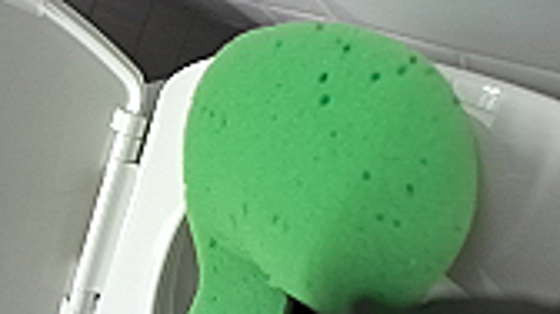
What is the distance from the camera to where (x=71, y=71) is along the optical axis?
23.4 centimetres

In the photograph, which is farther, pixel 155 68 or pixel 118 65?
pixel 155 68

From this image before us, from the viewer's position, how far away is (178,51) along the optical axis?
22.93 inches

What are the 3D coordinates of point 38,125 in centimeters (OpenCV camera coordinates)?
(-18.6, -2.7, 23.0)

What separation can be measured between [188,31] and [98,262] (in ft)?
1.542

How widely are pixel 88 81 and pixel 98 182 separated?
3.50 inches

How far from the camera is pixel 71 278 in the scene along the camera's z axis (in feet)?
0.903

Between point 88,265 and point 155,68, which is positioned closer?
point 88,265

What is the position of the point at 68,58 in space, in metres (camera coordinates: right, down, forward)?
(-0.163, -0.081, 0.231)

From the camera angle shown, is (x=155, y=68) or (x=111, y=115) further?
(x=155, y=68)

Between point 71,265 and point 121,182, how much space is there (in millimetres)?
96

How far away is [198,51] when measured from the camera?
605mm

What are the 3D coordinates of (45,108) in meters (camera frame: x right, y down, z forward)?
(-0.181, -0.041, 0.230)

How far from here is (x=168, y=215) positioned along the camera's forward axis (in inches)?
9.45

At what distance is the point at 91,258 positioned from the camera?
26.6 cm

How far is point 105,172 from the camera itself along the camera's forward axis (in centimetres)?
26.7

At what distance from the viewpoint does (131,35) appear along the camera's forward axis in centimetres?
52.7

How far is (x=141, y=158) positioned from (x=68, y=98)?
0.244 feet

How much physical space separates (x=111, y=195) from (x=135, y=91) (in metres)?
0.095

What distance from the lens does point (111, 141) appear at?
0.868 feet

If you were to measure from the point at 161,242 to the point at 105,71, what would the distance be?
15.3cm
